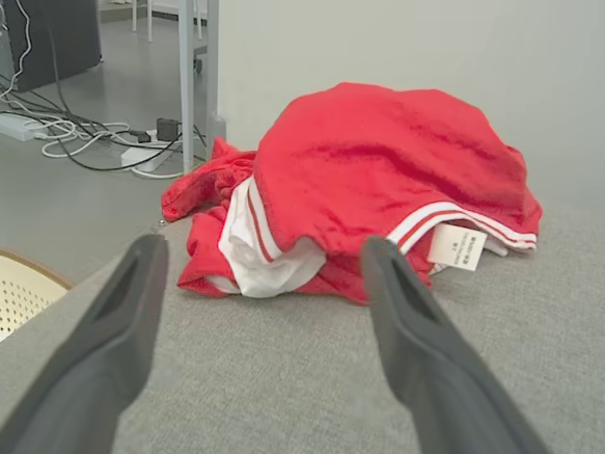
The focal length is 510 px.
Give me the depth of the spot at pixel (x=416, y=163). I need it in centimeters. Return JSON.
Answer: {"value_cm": 34.3}
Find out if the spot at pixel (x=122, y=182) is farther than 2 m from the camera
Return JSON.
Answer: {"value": false}
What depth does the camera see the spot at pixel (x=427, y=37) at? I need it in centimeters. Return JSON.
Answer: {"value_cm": 77.8}
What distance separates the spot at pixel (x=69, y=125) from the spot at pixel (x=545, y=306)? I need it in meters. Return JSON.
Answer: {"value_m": 1.505}
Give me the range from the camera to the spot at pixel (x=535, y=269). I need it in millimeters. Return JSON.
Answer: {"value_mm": 364}
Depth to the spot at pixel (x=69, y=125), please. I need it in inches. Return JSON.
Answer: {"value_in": 59.2}
